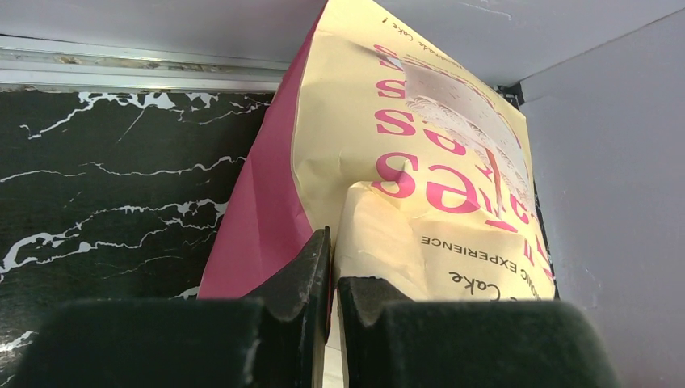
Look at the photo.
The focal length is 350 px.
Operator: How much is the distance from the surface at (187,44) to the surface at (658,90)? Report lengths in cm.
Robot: about 55.5 cm
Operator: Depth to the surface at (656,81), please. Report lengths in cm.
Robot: about 43.9 cm
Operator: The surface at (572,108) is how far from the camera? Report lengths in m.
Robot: about 0.519 m
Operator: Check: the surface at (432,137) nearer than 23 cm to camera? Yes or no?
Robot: yes
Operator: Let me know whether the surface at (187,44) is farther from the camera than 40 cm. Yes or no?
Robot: no
